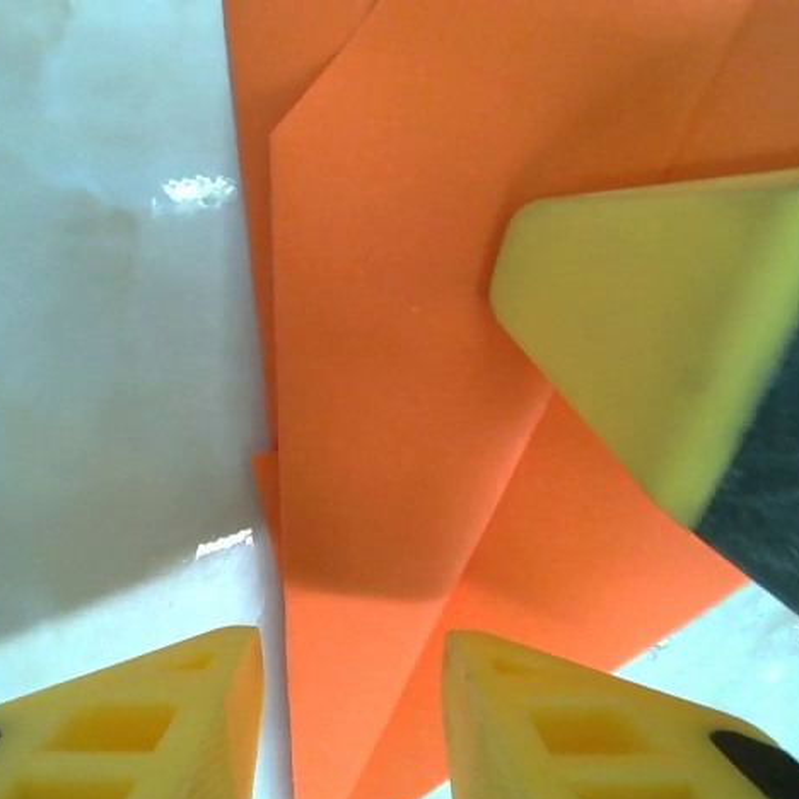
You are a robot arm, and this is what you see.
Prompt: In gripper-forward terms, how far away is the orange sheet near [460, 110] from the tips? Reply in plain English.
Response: The forward offset of the orange sheet near [460, 110] from the gripper's fingertips along the gripper's pointing direction is 3.4 cm.

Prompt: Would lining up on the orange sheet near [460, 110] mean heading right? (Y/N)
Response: Y

